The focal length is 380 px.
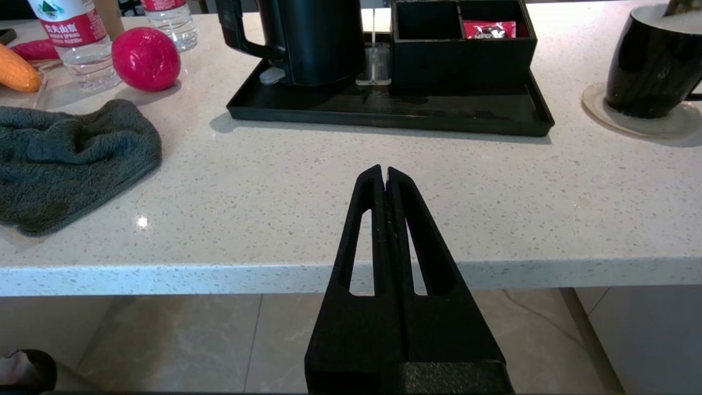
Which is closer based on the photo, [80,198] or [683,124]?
[80,198]

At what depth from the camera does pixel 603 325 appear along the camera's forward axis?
3.423ft

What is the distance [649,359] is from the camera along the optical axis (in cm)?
86.7

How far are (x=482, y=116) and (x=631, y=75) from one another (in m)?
0.156

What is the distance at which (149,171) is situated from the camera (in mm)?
383

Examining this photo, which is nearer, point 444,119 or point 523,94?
point 444,119

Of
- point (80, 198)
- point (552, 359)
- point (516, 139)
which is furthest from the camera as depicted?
point (552, 359)

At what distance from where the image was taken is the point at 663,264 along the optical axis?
11.28 inches

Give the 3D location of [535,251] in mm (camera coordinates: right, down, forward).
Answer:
(144, 42, 291)

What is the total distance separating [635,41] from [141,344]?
1.383 metres

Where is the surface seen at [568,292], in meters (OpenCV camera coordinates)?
(0.700, 0.305, 1.189)

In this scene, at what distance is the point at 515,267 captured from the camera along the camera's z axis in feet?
0.952

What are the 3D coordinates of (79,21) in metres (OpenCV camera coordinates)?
(-0.333, -0.216, 0.458)

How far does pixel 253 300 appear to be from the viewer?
49.86 inches

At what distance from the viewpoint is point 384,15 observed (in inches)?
25.89

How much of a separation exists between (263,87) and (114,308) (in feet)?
3.771

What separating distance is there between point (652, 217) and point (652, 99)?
16.5cm

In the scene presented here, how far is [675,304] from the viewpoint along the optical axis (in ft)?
2.599

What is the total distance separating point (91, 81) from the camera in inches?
20.08

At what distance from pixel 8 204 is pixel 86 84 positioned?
0.234 meters

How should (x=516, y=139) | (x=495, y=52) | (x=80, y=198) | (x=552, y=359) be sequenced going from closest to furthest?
(x=80, y=198)
(x=516, y=139)
(x=495, y=52)
(x=552, y=359)

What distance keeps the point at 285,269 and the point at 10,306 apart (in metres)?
1.048

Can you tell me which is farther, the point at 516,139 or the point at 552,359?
the point at 552,359
